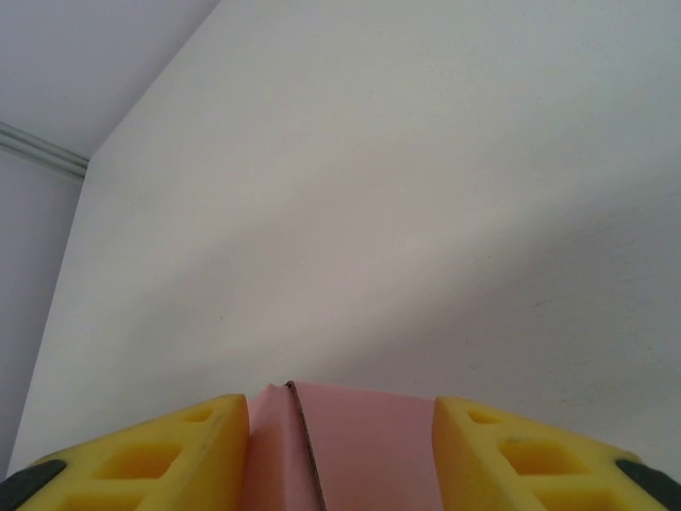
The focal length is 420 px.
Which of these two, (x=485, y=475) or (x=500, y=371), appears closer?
(x=485, y=475)

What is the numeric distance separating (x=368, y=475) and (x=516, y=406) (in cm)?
8.4

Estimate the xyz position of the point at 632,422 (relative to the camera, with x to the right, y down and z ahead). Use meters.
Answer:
(0.091, 0.052, 0.129)

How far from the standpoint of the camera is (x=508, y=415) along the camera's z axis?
8.1cm

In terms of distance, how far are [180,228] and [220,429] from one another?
358mm

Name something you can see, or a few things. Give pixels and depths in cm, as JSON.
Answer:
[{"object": "grey wall", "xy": [84, 53], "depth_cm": 63.1}, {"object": "white table", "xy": [426, 213], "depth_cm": 20.9}]

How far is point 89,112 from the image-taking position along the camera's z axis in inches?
28.82

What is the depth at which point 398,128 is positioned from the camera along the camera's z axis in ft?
0.79

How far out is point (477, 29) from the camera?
22.3 cm

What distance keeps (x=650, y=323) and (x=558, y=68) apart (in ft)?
0.38

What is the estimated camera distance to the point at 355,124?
0.881ft

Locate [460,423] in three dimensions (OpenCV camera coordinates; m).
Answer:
(0.022, 0.031, 0.077)

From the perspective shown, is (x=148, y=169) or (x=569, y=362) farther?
(x=148, y=169)

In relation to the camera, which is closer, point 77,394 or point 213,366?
point 213,366

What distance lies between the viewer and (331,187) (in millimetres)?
265

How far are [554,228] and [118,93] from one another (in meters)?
0.74

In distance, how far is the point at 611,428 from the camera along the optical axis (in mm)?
132

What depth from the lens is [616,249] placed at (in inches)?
5.78
